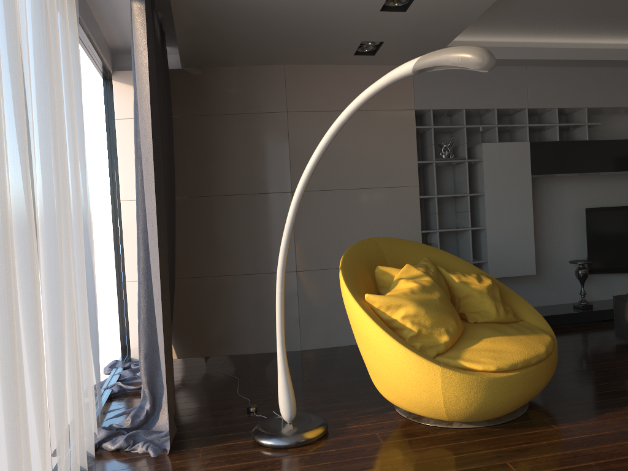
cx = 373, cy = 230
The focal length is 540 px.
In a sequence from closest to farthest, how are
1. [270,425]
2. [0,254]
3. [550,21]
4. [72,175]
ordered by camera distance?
[0,254] < [72,175] < [270,425] < [550,21]

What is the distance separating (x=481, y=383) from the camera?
101 inches

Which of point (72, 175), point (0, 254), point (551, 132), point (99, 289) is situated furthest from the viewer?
point (551, 132)

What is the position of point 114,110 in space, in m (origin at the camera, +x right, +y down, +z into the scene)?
(-2.26, -1.04, 4.71)

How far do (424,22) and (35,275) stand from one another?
2.98 m

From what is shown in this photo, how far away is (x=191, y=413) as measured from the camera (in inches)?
130

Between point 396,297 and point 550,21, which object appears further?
point 550,21

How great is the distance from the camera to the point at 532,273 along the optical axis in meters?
5.21

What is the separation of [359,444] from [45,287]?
1599 mm

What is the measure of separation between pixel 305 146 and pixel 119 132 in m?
1.59

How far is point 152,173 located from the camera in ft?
8.87

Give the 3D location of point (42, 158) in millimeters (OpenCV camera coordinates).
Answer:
(-1334, -288, 2173)

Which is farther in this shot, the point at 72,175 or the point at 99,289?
the point at 99,289

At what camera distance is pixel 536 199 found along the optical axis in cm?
562

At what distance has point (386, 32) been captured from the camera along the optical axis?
3996mm

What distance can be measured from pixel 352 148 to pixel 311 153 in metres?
0.37

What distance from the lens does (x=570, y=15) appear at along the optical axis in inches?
172

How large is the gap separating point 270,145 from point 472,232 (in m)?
2.17

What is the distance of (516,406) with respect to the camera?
2767 mm

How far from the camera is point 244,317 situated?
470 cm

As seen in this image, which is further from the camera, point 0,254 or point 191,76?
point 191,76

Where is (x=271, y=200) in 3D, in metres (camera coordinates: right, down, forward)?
(-0.89, -0.25, 4.70)

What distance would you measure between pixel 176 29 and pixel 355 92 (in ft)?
5.36
